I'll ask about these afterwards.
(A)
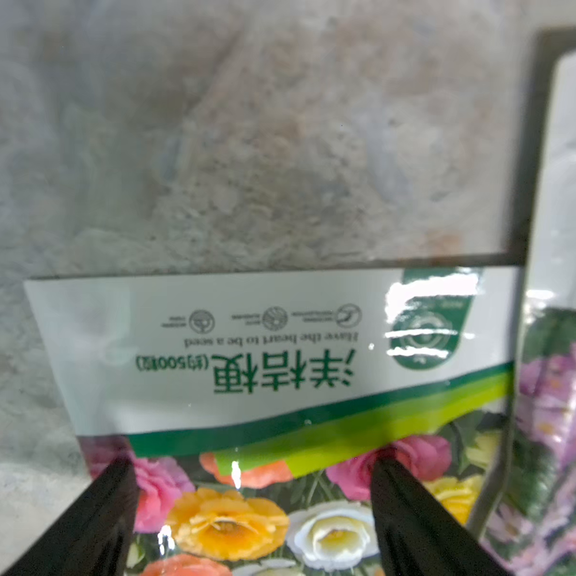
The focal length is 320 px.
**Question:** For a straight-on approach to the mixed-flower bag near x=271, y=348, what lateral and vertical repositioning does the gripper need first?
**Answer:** Right by 0.4 centimetres, up by 4.3 centimetres.

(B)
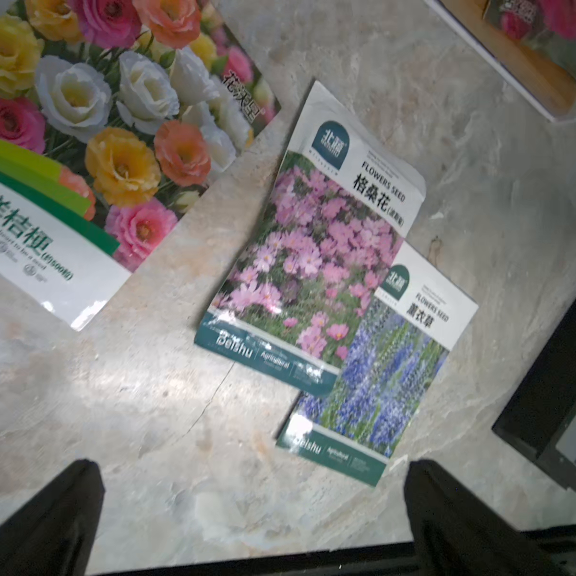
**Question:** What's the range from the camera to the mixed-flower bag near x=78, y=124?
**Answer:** 16.6 centimetres.

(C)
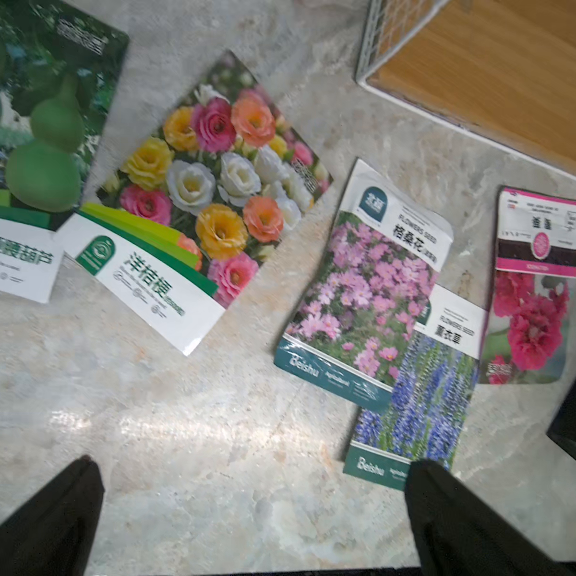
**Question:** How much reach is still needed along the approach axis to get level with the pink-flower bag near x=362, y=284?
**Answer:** 17.7 centimetres.

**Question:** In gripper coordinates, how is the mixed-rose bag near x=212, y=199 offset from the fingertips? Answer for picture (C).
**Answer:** Left by 3.0 centimetres, up by 3.8 centimetres, forward by 17.7 centimetres.

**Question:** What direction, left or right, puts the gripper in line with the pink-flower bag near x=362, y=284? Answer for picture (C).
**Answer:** Right.

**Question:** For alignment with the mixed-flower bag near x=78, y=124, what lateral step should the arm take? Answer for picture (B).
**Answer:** Left by 9.0 centimetres.

